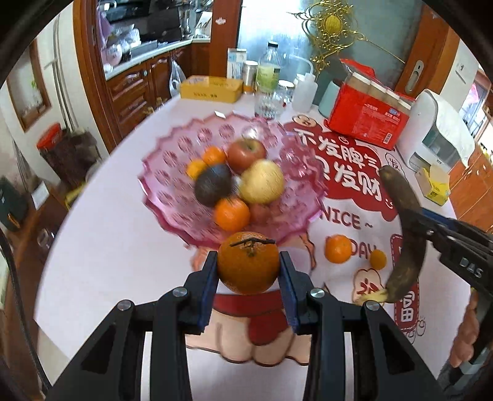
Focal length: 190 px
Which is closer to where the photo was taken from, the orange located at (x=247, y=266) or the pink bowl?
the orange

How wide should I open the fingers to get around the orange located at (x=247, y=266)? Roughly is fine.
4 cm

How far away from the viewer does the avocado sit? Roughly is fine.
26 cm

